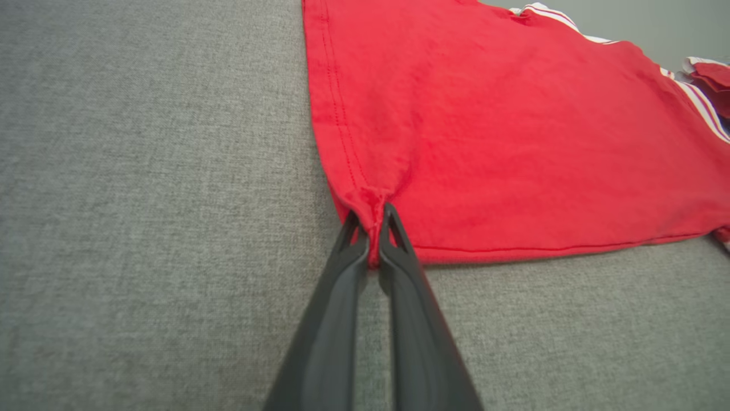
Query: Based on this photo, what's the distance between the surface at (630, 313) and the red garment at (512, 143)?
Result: 105 mm
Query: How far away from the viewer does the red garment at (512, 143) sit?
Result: 170 mm
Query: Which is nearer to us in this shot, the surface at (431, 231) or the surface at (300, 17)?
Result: The surface at (431, 231)
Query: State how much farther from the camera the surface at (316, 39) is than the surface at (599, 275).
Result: 42 mm
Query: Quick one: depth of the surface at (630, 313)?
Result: 129 mm
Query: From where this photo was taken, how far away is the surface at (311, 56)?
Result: 164 mm
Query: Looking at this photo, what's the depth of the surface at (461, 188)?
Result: 142 mm
